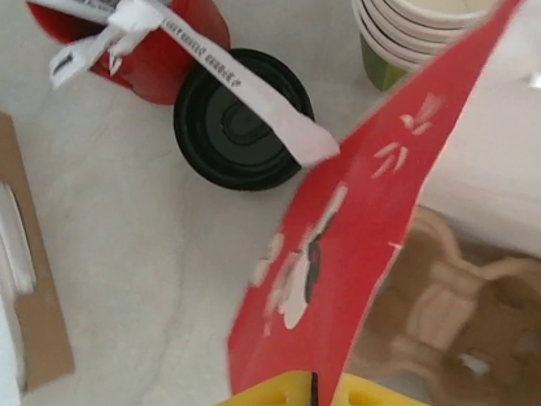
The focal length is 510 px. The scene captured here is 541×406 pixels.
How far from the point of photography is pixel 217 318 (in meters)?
0.38

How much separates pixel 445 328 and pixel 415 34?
0.535ft

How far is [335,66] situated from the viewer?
1.260 ft

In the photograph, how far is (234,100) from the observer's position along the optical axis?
0.35m

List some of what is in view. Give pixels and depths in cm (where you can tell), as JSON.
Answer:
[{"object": "red-and-white paper bag", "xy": [335, 245]}, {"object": "loose black lid", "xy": [238, 129], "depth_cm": 34.8}, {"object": "brown cardboard cup carrier", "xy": [497, 323], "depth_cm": 30.7}]

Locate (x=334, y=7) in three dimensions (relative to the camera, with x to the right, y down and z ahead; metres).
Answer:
(0.049, -0.150, 0.389)

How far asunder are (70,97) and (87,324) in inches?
6.90

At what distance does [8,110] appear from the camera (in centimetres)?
41.7

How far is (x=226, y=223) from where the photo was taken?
385 mm

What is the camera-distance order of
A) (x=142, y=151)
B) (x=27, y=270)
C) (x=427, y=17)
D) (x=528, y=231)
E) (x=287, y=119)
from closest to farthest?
(x=287, y=119) < (x=427, y=17) < (x=528, y=231) < (x=27, y=270) < (x=142, y=151)

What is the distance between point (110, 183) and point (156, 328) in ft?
0.38

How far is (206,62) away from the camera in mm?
225

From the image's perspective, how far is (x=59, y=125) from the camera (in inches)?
16.13

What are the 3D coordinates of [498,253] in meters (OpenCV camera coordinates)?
(0.137, 0.030, 0.293)

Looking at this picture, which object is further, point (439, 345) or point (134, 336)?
point (134, 336)

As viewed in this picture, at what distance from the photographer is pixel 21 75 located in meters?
0.42

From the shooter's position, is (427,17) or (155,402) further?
(155,402)

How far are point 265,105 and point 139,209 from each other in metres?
0.23
